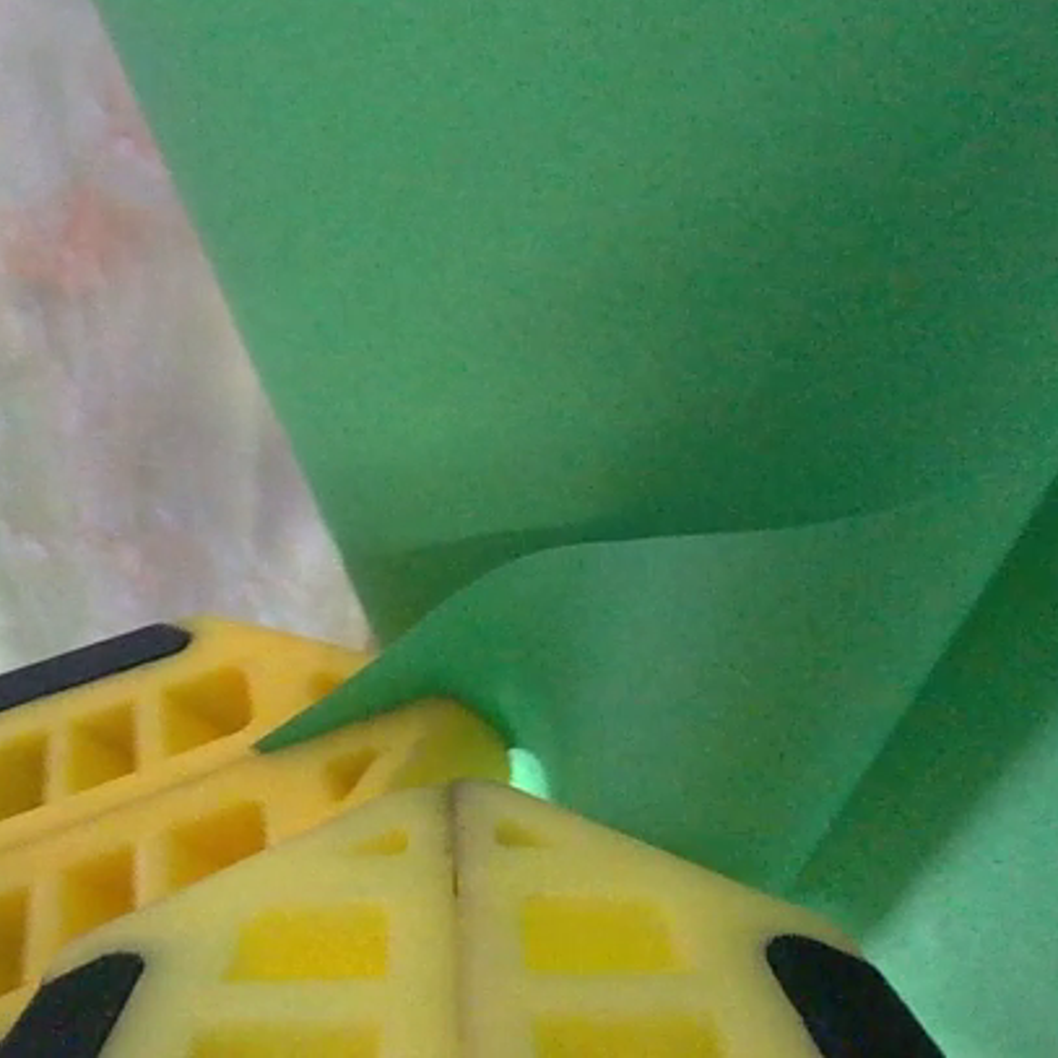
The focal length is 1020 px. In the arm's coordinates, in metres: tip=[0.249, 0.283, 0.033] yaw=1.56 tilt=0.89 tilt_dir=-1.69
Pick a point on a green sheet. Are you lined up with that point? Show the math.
Green sheet: pixel (690, 193)
Going straight down, the gripper lands at: (564, 765)
Offset right in the picture ~ 0.007 m
Offset up in the picture ~ 0.056 m
Picture right, in the arm's axes = (cos(yaw), sin(yaw)) = (cos(1.56), sin(1.56)) = (0.011, 1.000)
Picture up, in the arm's axes = (-sin(yaw), cos(yaw)) = (-1.000, 0.011)
Move = offset right * picture right + offset up * picture up = 0.007 * (0.011, 1.000) + 0.056 * (-1.000, 0.011) = (-0.056, 0.008) m
New position = tip + move = (0.249, 0.283) + (-0.056, 0.008) = (0.193, 0.291) m
Length of the move = sqrt((-0.056)**2 + 0.008**2) = 0.057 m
Lined up (within 0.02 m)? 0.057 >= 0.02, so no
